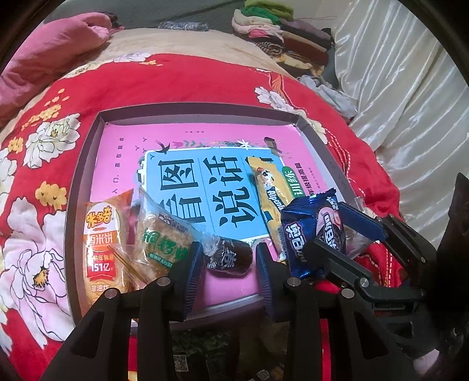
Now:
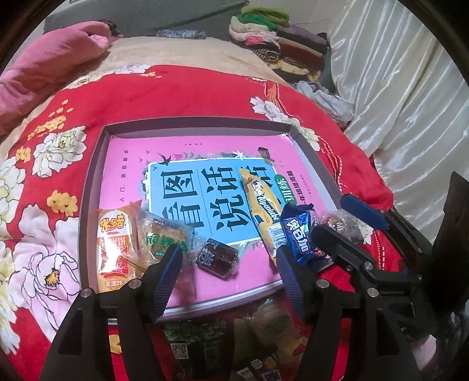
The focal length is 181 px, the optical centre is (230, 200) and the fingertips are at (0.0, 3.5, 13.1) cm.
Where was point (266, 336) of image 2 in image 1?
[274, 344]
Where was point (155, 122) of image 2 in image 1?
[154, 108]
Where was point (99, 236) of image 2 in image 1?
[85, 232]
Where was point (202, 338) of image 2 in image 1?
[204, 349]
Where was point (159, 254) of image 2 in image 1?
[154, 257]
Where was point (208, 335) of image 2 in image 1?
[211, 346]
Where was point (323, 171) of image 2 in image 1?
[332, 165]
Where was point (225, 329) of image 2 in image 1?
[230, 339]
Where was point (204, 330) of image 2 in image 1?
[206, 339]
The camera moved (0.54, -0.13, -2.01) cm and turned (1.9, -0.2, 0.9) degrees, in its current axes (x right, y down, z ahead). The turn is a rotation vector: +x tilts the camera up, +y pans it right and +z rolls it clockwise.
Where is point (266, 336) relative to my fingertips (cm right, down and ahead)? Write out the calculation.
Same point in image 1: (274, 344)
Lens distortion: too large to triangulate
Depth by eye ≈ 11.6 cm
Right of the camera ≈ 2.9 cm
Down from the camera ≈ 11.2 cm
From the fingertips = (right, down, depth) - fingertips = (2.9, 11.2, 11.6) - (0.0, 3.5, 13.1) = (2.9, 7.7, -1.5) cm
Is that point where the fingertips would close? no
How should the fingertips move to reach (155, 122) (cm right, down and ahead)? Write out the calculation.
Same point in image 1: (154, 108)
Lens distortion: too large to triangulate
Depth by eye ≈ 21.4 cm
Right of the camera ≈ -10.2 cm
Down from the camera ≈ -10.6 cm
From the fingertips = (right, down, depth) - fingertips = (-10.2, -10.6, 21.4) - (0.0, 3.5, 13.1) = (-10.2, -14.1, 8.3) cm
Is that point where the fingertips would close? no
